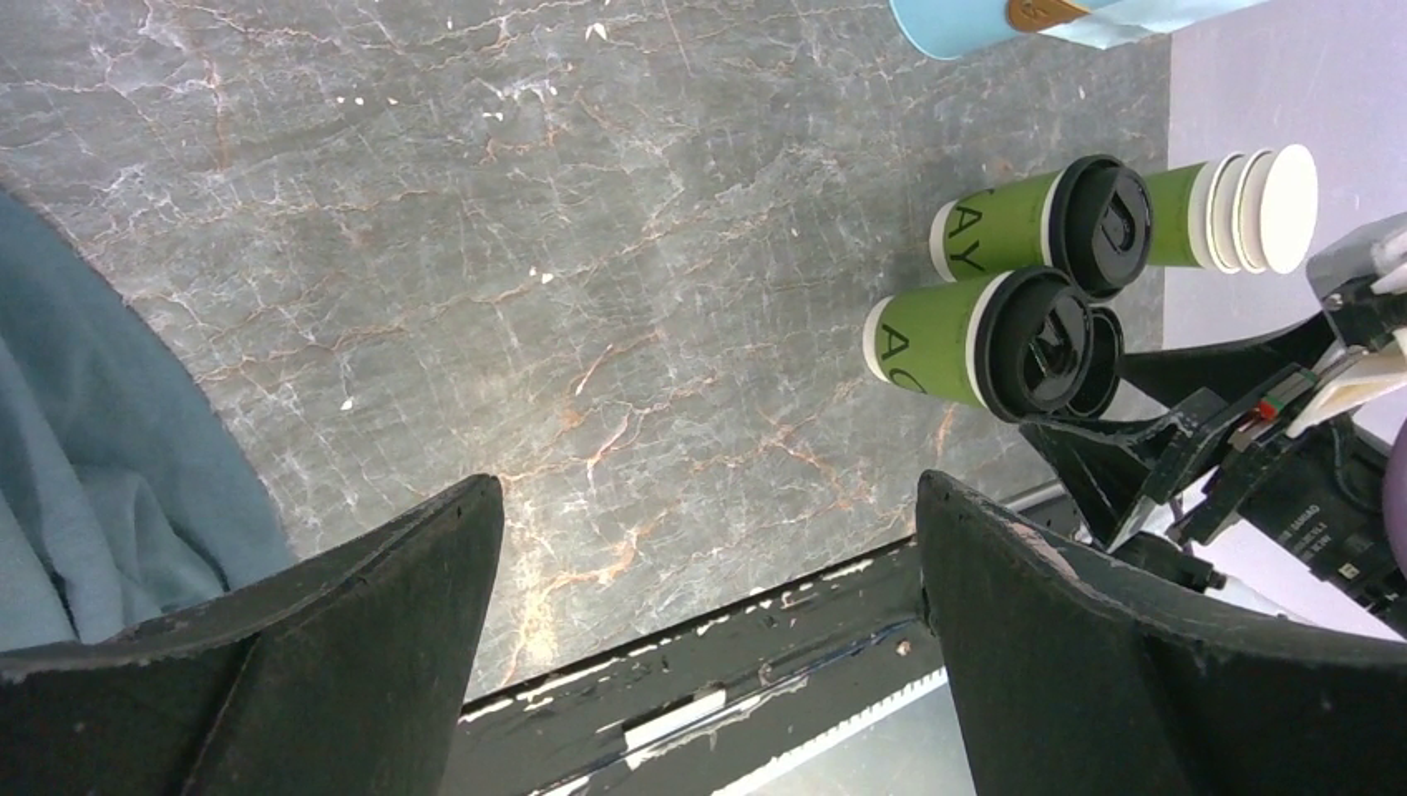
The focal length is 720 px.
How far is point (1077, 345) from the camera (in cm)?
40.7
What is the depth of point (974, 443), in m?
0.56
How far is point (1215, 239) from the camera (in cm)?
51.2
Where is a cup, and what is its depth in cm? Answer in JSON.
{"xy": [979, 340], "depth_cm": 39.3}
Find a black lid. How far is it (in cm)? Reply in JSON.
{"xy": [1032, 340], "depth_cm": 38.4}
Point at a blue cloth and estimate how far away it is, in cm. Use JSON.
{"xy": [138, 523], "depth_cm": 24.3}
